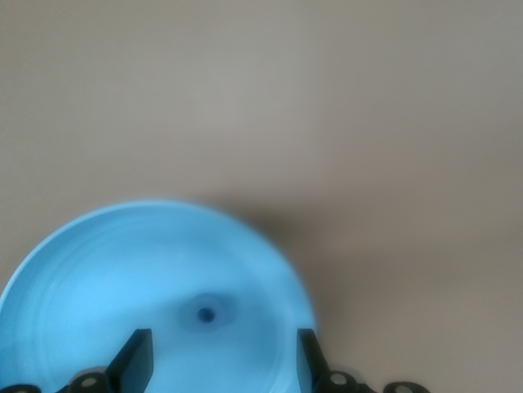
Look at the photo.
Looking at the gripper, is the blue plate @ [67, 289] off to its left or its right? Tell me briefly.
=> The answer is left.
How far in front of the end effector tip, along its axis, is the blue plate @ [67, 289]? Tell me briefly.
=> Roughly 2.0 inches.
